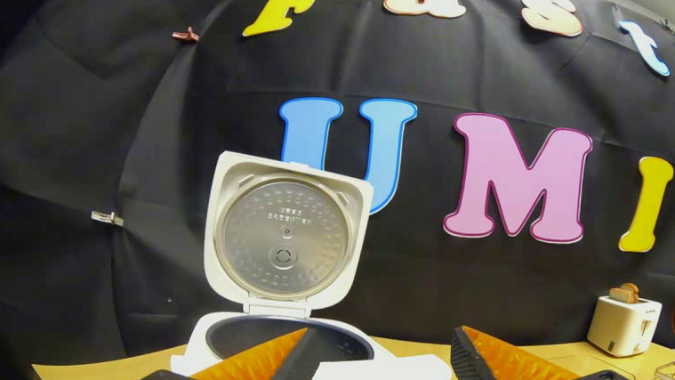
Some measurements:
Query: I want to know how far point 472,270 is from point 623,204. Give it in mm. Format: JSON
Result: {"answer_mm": 440}
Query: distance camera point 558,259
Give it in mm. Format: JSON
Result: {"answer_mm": 495}
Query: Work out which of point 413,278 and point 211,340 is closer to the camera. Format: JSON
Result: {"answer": "point 211,340"}
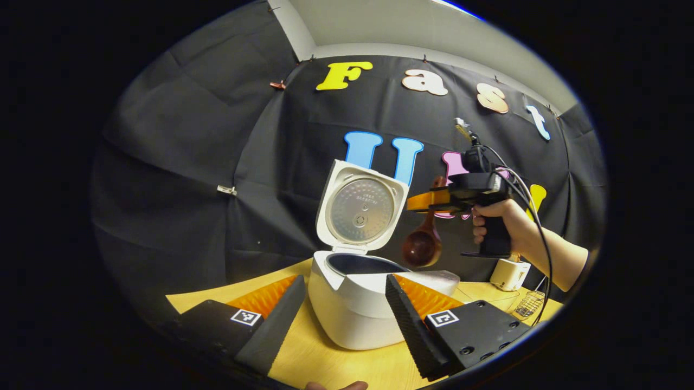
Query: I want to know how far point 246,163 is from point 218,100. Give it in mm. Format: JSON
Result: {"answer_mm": 382}
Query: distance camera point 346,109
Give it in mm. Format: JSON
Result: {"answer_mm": 717}
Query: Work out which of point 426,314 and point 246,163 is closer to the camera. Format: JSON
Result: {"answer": "point 426,314"}
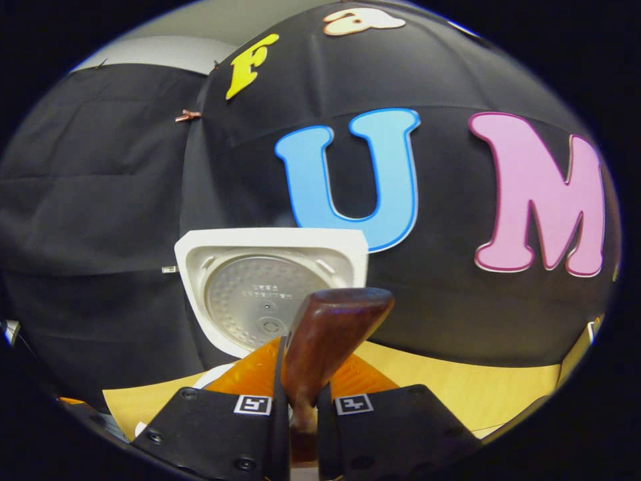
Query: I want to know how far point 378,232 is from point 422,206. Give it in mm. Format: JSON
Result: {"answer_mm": 101}
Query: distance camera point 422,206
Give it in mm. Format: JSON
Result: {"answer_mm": 337}
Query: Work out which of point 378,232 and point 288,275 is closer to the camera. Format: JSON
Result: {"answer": "point 288,275"}
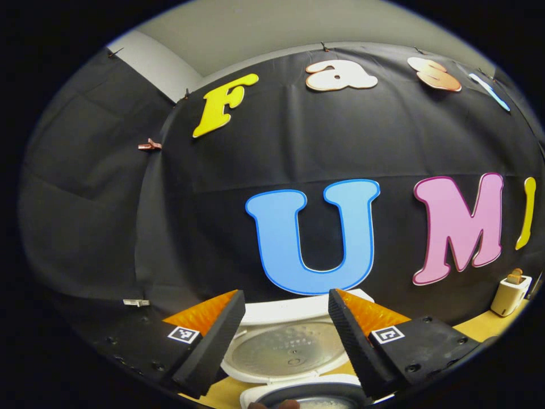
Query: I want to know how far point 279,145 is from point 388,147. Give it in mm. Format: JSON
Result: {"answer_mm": 291}
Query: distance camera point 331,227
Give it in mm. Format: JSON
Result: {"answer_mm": 401}
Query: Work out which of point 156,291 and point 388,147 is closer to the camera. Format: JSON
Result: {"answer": "point 388,147"}
